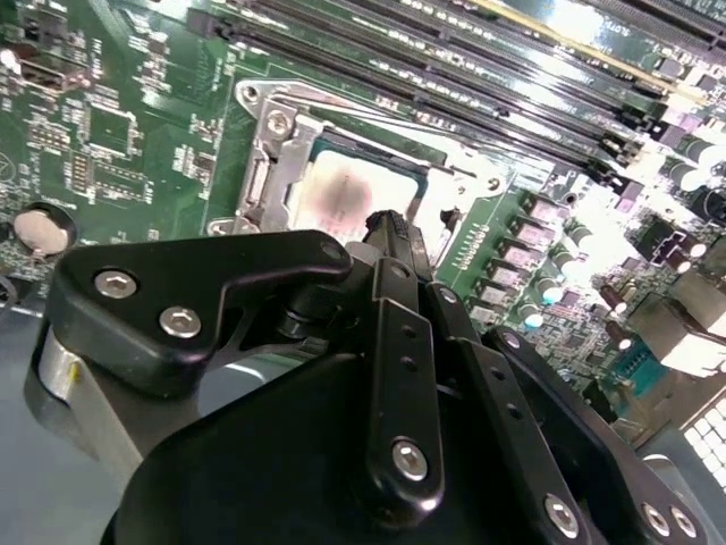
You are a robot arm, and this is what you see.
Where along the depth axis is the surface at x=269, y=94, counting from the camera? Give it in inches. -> 6.0 inches
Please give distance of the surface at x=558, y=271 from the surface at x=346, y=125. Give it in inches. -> 4.3 inches
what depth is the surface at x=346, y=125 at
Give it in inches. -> 6.2 inches
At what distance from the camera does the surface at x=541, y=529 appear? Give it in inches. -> 2.4 inches
